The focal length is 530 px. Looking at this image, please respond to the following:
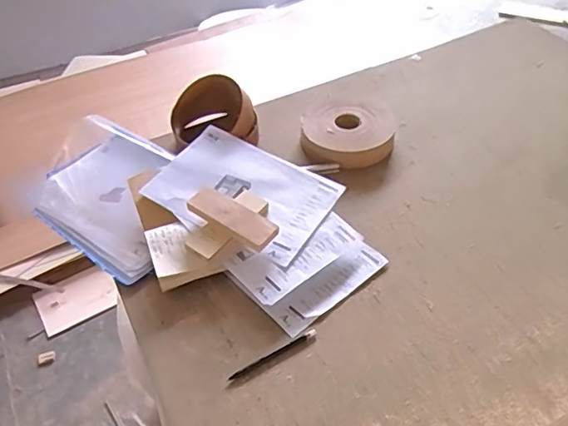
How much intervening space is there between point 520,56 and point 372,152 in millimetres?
576

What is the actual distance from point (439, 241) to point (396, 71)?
536mm

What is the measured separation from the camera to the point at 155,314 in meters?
0.79

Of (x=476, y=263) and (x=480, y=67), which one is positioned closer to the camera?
(x=476, y=263)

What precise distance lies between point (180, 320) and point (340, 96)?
0.64 m

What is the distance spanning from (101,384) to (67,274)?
0.47 m

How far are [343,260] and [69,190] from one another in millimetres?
540

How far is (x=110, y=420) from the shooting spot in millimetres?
1520

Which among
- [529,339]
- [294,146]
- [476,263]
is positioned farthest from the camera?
[294,146]

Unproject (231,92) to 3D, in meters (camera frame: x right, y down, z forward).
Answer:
(-0.107, -0.246, 1.082)

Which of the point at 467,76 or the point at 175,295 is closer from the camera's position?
the point at 175,295

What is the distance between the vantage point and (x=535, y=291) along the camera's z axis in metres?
0.81

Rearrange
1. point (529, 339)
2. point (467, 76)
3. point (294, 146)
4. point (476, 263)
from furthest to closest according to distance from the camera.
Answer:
point (467, 76)
point (294, 146)
point (476, 263)
point (529, 339)

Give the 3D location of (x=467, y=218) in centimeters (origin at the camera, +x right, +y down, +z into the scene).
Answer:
(32.4, 0.9, 93.1)

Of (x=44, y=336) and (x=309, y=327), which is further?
(x=44, y=336)

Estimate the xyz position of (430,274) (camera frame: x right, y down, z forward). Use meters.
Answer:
(0.231, 0.098, 0.834)

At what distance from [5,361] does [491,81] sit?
1.65 meters

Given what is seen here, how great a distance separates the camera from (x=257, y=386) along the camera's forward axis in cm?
70.0

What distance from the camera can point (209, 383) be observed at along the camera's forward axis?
704 millimetres

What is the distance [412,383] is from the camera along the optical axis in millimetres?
698

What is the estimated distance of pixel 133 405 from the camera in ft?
5.09

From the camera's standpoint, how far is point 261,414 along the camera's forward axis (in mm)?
673

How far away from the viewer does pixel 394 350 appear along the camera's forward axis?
2.420 ft
